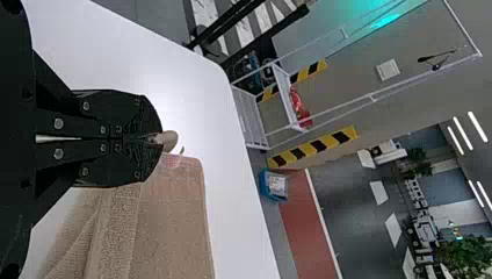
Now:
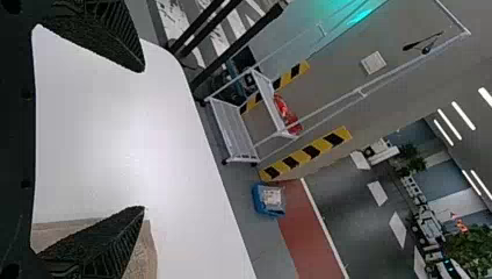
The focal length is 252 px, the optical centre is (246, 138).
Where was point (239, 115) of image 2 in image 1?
[255, 104]
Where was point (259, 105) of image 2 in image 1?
[275, 96]
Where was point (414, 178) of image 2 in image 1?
[419, 182]
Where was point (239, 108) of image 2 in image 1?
[256, 97]
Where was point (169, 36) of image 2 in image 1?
[198, 22]
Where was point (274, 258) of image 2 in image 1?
[272, 238]
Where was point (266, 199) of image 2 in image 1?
[271, 184]
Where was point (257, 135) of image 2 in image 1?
[270, 125]
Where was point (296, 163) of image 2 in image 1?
[303, 154]
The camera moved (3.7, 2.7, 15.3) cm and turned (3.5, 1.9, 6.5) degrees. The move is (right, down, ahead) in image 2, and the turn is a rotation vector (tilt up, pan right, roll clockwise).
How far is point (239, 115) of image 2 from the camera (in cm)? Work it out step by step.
In image 1: (255, 104)
Lens distortion: small
With the camera's turn undone = (255, 104) rotated by (-3.5, -1.9, -6.5) degrees = (244, 119)
Shift in x = 244 - 239 = 5 px, too small to triangulate
Depth ≈ 222.6 cm
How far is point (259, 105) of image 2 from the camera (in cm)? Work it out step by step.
In image 1: (275, 96)
Lens distortion: small
With the camera's turn undone = (275, 96) rotated by (-3.5, -1.9, -6.5) degrees = (262, 109)
Shift in y = 109 - 105 = 4 px, too small to triangulate
Depth ≈ 217.6 cm
